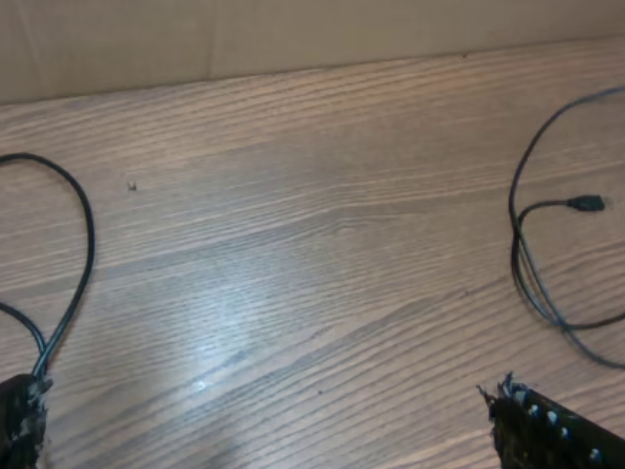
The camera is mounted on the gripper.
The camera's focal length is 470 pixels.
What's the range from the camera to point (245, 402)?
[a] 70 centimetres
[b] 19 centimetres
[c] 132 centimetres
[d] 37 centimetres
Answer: [d] 37 centimetres
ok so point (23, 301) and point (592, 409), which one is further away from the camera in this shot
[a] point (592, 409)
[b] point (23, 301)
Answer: [a] point (592, 409)
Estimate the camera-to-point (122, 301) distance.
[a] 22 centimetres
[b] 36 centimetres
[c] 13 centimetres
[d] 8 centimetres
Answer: [b] 36 centimetres
